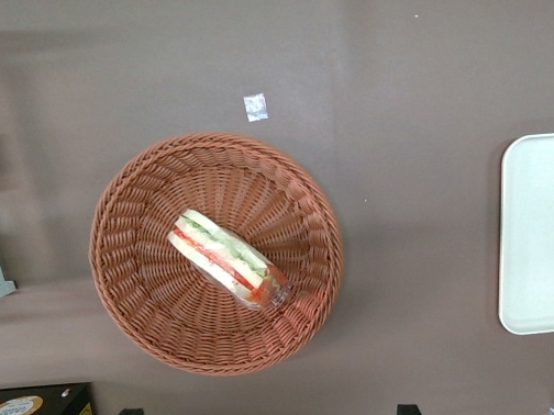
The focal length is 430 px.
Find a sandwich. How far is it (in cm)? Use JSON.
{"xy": [229, 258], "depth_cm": 45.4}
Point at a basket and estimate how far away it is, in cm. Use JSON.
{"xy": [143, 305], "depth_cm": 54.2}
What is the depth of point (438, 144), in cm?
53.1
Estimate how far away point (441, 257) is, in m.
0.56
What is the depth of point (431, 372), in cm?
60.0
